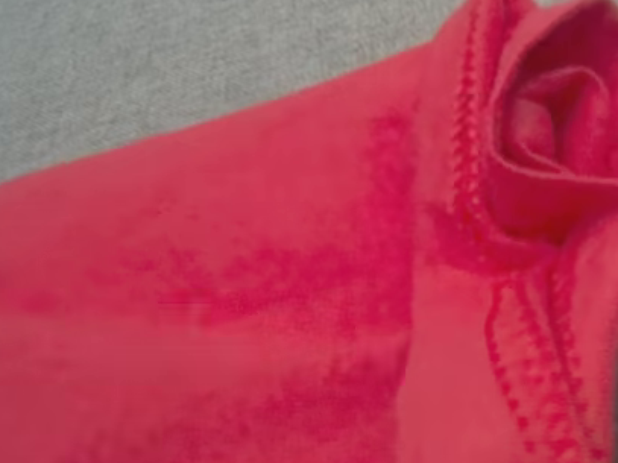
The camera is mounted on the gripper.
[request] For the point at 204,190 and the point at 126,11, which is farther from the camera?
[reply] The point at 126,11
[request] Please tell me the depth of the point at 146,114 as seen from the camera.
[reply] 6.4 in
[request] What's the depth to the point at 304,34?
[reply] 6.1 in
